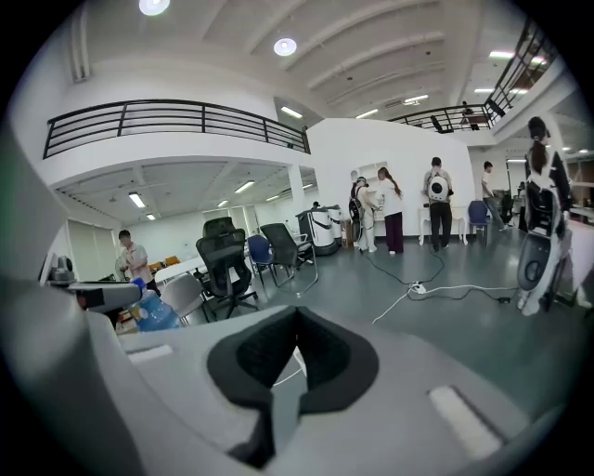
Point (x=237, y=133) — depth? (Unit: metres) 2.610 metres
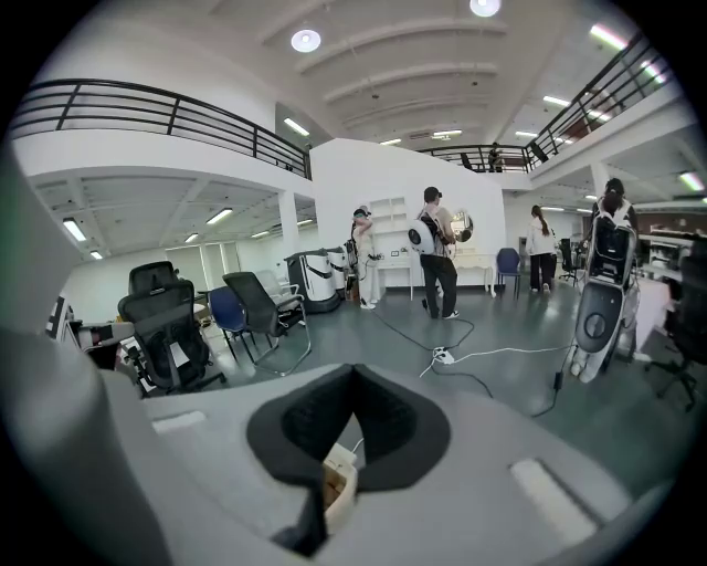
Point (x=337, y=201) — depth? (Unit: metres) 3.576 metres
